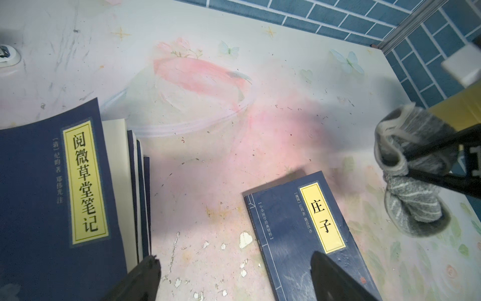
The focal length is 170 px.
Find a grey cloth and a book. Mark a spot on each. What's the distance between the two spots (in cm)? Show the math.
Grey cloth: pixel (409, 128), depth ≈ 18.1 cm
Book: pixel (299, 225), depth ≈ 23.8 cm
Offset across the image ≈ 15.3 cm
Depth offset = 23.8 − 18.1 = 5.7 cm
Distance = √(offset across the image² + depth offset²) = √(15.3² + 5.7²) = 16.3 cm
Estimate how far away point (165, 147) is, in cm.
23.9
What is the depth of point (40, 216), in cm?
13.7
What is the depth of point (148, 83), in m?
0.265
